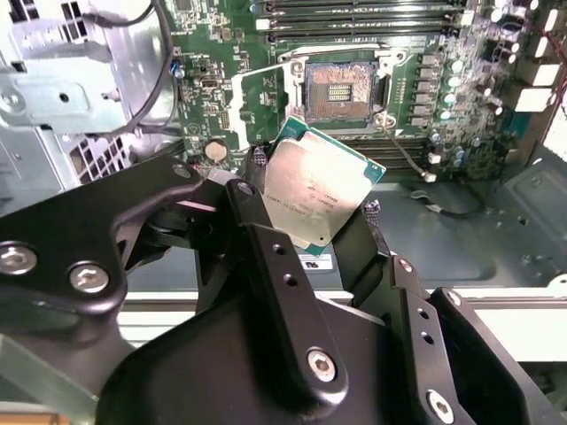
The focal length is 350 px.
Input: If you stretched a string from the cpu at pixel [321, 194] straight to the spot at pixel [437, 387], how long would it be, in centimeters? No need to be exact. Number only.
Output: 9
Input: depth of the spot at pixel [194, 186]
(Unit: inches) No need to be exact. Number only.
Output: 4
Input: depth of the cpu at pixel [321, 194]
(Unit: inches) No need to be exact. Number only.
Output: 6
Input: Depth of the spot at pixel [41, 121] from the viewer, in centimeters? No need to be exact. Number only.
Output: 23
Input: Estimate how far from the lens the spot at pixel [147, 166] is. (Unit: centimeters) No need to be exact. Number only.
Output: 10
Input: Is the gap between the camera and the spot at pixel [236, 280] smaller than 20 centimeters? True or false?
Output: True
